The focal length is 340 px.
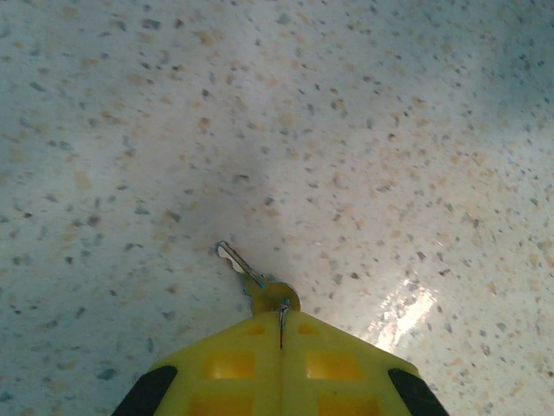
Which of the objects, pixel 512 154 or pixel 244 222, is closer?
pixel 244 222

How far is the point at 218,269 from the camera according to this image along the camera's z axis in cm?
9.6

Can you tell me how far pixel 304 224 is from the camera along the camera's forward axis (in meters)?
0.102

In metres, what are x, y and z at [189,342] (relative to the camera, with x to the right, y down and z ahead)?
(-0.024, 0.037, 0.093)

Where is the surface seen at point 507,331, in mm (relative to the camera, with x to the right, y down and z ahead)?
(79, 43, 114)

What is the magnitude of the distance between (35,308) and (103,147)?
0.045 meters

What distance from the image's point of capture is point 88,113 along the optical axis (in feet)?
0.303

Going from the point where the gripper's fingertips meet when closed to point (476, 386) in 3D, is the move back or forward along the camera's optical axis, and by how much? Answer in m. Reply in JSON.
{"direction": "forward", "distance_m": 0.017}

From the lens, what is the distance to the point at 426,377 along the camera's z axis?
107mm

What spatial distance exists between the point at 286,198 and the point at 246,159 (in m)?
0.017

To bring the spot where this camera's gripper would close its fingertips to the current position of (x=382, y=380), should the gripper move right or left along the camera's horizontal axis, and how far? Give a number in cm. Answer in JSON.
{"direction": "right", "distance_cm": 1.8}

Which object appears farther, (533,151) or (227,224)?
(533,151)

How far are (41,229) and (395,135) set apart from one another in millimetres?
108

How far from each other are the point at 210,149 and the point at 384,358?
7.0 cm

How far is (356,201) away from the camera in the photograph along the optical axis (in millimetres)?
106

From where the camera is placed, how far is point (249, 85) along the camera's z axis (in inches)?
4.02

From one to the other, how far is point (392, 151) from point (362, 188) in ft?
0.055

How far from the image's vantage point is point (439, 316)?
0.359 ft

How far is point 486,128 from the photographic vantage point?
119 mm

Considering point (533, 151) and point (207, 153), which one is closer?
point (207, 153)

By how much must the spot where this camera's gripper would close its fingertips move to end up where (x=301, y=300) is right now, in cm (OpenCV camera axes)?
(0.6, -0.7, 0.7)

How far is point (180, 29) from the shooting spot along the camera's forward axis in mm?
99

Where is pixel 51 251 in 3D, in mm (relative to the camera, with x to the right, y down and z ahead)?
(-59, 12, 88)

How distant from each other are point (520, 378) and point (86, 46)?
173mm

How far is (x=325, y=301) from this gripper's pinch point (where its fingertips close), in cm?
1.7
